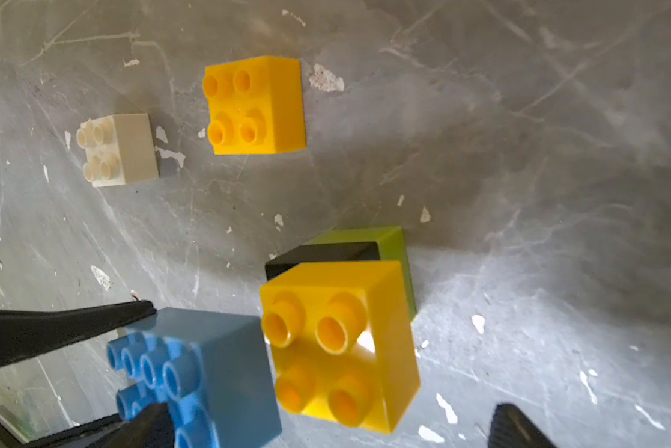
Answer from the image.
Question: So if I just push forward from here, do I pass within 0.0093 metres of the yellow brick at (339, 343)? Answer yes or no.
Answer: no

